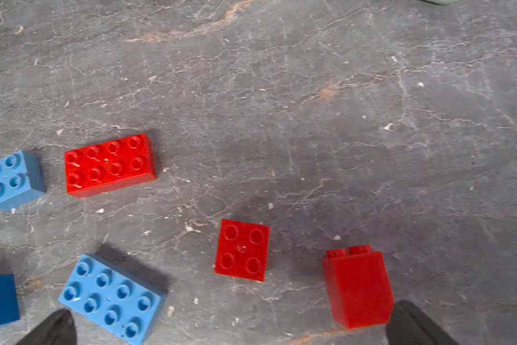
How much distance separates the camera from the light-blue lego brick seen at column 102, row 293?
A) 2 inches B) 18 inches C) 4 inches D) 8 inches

D

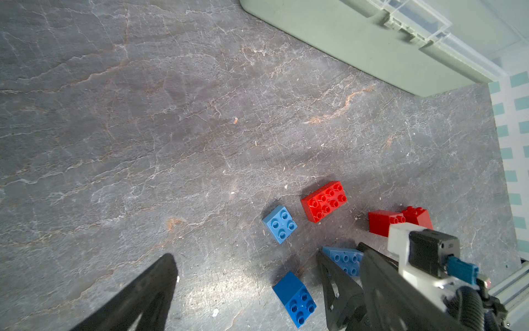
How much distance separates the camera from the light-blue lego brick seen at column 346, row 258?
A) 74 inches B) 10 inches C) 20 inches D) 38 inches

B

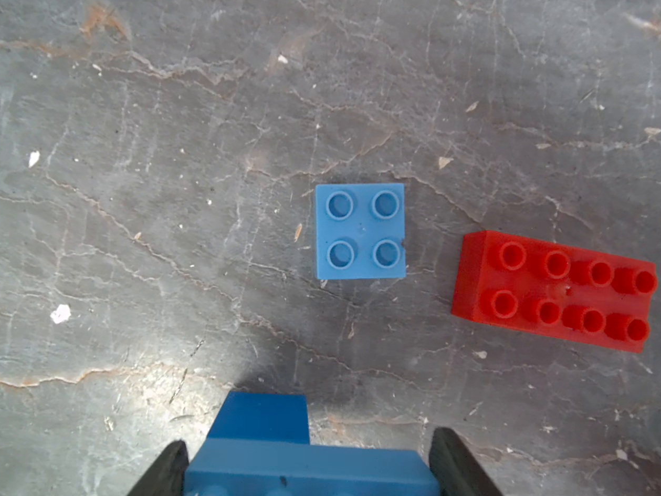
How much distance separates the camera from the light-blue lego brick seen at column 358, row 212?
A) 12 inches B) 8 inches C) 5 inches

C

